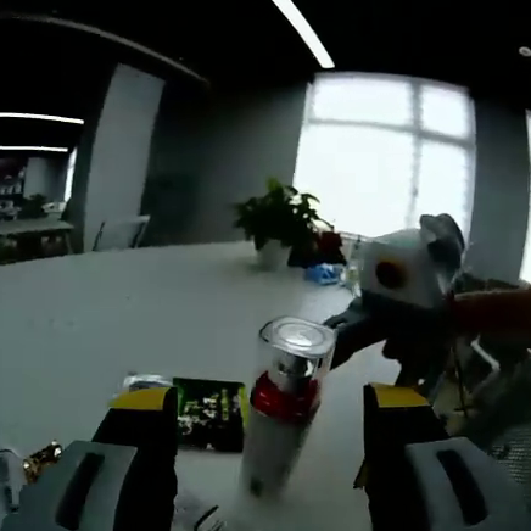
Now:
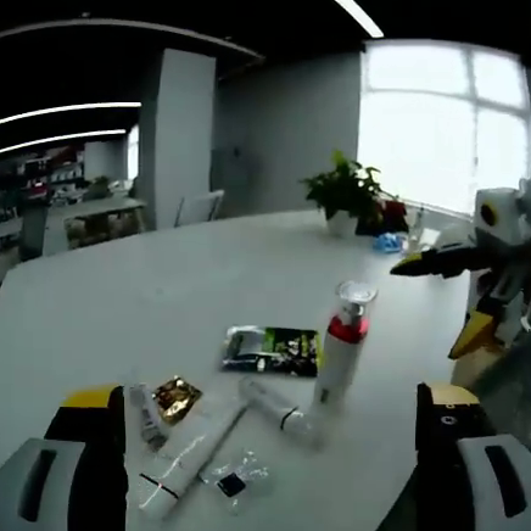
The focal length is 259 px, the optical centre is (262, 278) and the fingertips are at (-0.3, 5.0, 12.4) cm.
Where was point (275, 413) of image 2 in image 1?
[185, 516]
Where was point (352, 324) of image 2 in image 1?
[294, 391]
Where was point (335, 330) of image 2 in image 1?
[265, 401]
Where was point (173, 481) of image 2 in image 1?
out of view
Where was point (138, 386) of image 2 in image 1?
[3, 452]
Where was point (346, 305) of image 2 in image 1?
[283, 359]
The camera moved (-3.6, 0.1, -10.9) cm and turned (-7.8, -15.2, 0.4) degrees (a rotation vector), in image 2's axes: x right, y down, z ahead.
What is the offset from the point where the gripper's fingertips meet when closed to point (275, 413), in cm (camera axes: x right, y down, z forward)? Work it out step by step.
In image 1: (185, 516)
Lens distortion: too large to triangulate
Depth ≈ 26.0 cm
Right of the camera ≈ 1.5 cm
Down from the camera ≈ 15.1 cm
Offset = (right, down, depth) − fingertips = (1.5, 15.1, 26.0) − (-0.3, 5.0, 12.4) = (1.8, 10.1, 13.6) cm
Between the fingers? no
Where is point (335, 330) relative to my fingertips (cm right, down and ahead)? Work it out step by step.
In image 1: (265, 401)
Lens distortion: too large to triangulate
Depth ≈ 24.6 cm
Right of the camera ≈ 7.3 cm
Down from the camera ≈ 5.2 cm
Offset = (right, down, depth) − fingertips = (7.3, 5.2, 24.6) − (-0.3, 5.0, 12.4) = (7.6, 0.2, 12.2) cm
Between the fingers? no
